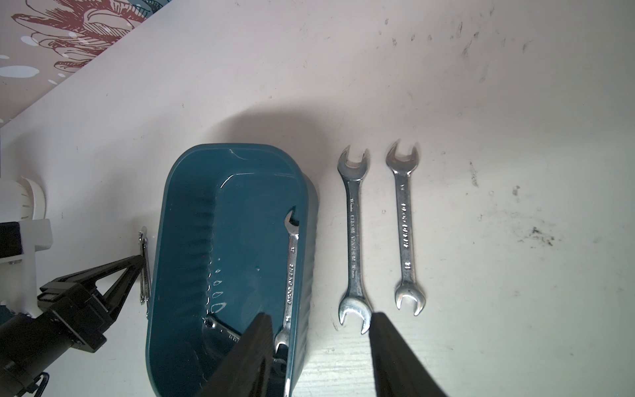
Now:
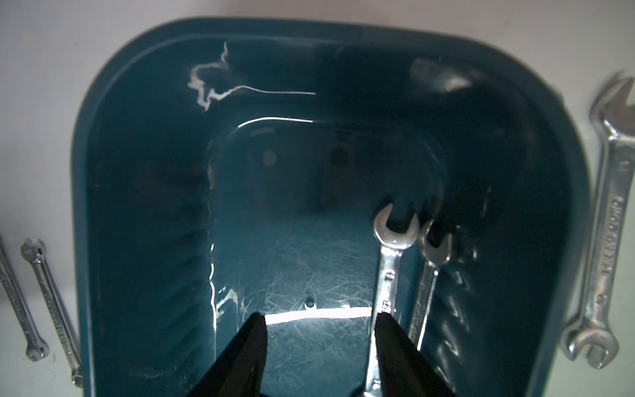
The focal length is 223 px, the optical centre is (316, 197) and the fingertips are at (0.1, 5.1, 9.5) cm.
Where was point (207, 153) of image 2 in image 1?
[214, 190]
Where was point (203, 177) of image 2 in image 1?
[213, 200]
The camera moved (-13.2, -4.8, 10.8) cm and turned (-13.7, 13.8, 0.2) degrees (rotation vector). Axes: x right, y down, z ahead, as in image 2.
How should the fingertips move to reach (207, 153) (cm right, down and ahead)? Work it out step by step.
In image 1: (214, 190)
Lens distortion: small
Without the rotation = (214, 190) rotated by (13.7, -13.8, -0.2) degrees = (133, 130)
Disparity in x = 133 − 207 = -74 px
Pixels from centre = 133 − 316 = -183 px
Depth = (focal length × move right − pixels from centre × move ahead) ÷ disparity = (223 × (-13.2) − (-183) × 10.8) ÷ (-74) = (-2943.6 − (-1976.4)) ÷ (-74) = -967.2 ÷ (-74) = 13.1 cm
Right of the camera ≈ -6.4 cm
Down from the camera ≈ -2.4 cm
Offset = (right, down, depth) − fingertips = (-6.4, -2.4, 13.1) − (0.1, 5.1, 9.5) = (-6.5, -7.5, 3.6) cm
Between the fingers? no
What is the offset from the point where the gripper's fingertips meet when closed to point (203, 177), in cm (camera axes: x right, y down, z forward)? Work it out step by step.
In image 1: (213, 200)
Lens distortion: small
Without the rotation = (213, 200) rotated by (13.7, -13.8, -0.2) degrees = (133, 142)
Disparity in x = 133 − 203 = -70 px
Pixels from centre = 133 − 316 = -183 px
Depth = (focal length × move right − pixels from centre × move ahead) ÷ disparity = (223 × (-13.2) − (-183) × 10.8) ÷ (-70) = (-2943.6 − (-1976.4)) ÷ (-70) = -967.2 ÷ (-70) = 13.8 cm
Right of the camera = (x − centre x) × depth ÷ focal length = (203 − 316) × 13.8 ÷ 223 = -7.0 cm
Down from the camera = (y − centre y) × depth ÷ focal length = (177 − 197) × 13.8 ÷ 223 = -1.2 cm
Offset = (right, down, depth) − fingertips = (-7.0, -1.2, 13.8) − (0.1, 5.1, 9.5) = (-7.1, -6.3, 4.3) cm
Between the fingers? no
